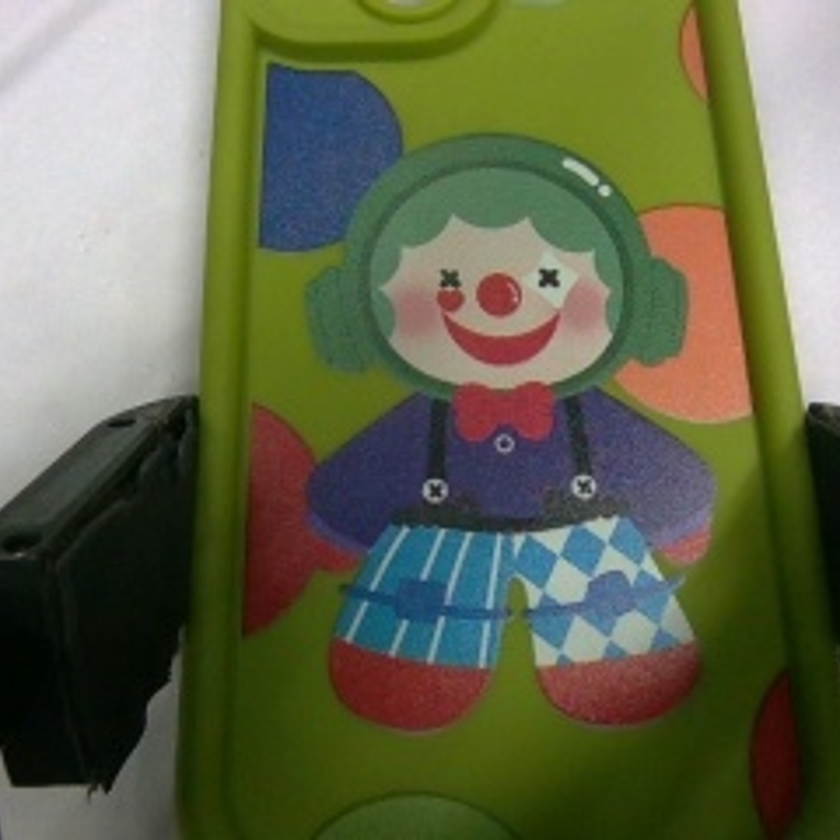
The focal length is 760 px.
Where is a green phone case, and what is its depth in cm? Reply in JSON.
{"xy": [512, 642], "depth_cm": 8.1}
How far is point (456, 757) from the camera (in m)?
0.078
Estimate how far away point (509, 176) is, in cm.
9.6
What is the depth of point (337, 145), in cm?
9.7
